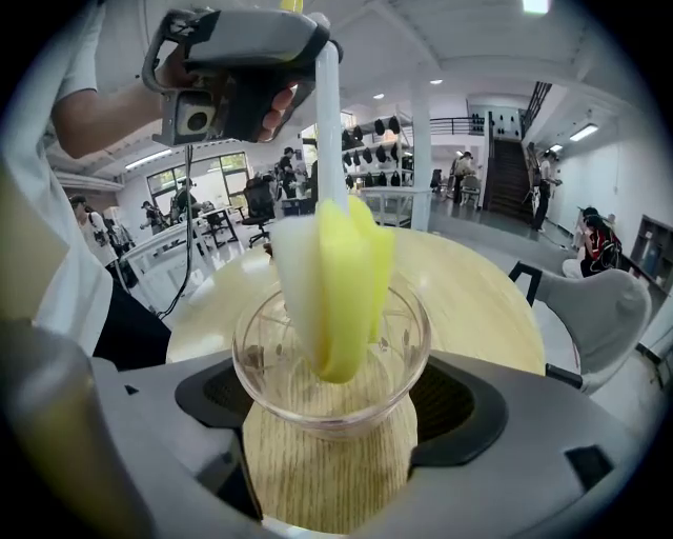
[request] Need to know if pixel (444, 331) is further from the camera than pixel (408, 157).
[reply] no
[request] i need the depth for pixel (353, 184)
Tell me briefly.
[reply] That's 284 cm.
[request] Give me the depth of pixel (473, 191). Tell me briefly.
[reply] Somewhere near 274 cm.
[request] Taking depth into account, what's the distance between pixel (414, 218) and pixel (473, 191)? Tell me briefly.
[reply] That's roughly 270 cm.
[request] Check the photo: how much farther is pixel (215, 153) than pixel (414, 218)? Tell me briefly.
[reply] Roughly 195 cm.
[request] distance from pixel (408, 157) to pixel (452, 233)? Tell me briefly.
[reply] approx 152 cm
[request] What's the z-distance of pixel (452, 233) from the camera? Tell me briefly.
[reply] Its depth is about 240 cm.
